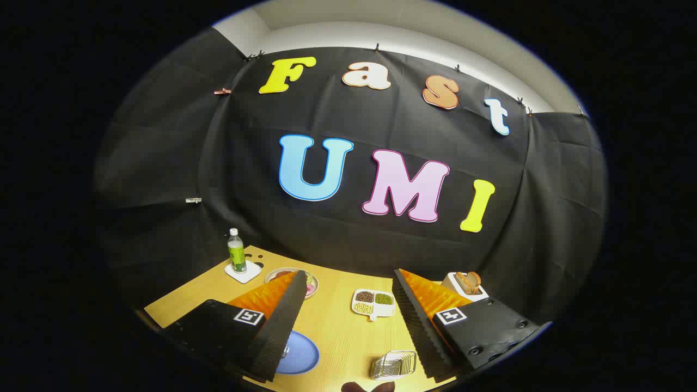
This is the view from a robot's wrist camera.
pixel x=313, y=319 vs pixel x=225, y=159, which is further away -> I think pixel x=225, y=159.
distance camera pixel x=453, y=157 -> Estimated at 69.6 cm.
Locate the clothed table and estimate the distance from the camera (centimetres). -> No clothed table in view, so I can't say.
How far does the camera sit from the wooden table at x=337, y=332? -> The wooden table at x=337, y=332 sits about 39.0 cm away.
